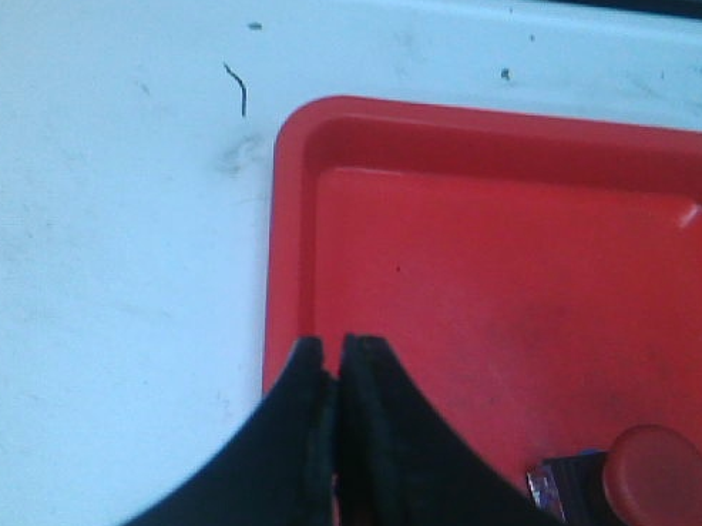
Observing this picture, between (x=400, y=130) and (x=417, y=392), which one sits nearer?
(x=417, y=392)

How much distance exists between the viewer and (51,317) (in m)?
0.305

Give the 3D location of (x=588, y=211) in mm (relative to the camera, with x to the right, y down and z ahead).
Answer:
(128, -28, 377)

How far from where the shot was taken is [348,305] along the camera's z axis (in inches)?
12.94

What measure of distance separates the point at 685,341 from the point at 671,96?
16.2 centimetres

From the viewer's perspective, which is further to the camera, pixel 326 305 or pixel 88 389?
pixel 326 305

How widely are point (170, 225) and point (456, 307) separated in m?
0.143

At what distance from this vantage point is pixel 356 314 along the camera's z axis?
328mm

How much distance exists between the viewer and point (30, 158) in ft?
1.104

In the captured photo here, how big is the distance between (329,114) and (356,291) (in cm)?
8.7

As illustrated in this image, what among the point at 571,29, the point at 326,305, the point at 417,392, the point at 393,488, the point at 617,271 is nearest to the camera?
the point at 393,488

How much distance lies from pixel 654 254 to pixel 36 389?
30.6cm

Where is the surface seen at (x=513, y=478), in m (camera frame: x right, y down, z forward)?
(0.069, 0.092, 0.306)

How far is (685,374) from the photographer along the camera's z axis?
1.130 feet

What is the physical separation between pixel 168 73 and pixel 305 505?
339mm

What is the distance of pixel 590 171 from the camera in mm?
372

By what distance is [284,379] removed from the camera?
10.5cm

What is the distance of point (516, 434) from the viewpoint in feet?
1.032

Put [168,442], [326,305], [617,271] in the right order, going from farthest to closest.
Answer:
[617,271]
[326,305]
[168,442]

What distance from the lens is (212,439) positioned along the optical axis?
295 mm

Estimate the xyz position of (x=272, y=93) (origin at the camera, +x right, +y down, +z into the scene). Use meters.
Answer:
(-0.043, -0.093, 0.377)

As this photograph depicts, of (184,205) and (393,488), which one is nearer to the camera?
(393,488)

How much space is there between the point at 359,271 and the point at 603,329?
123 millimetres
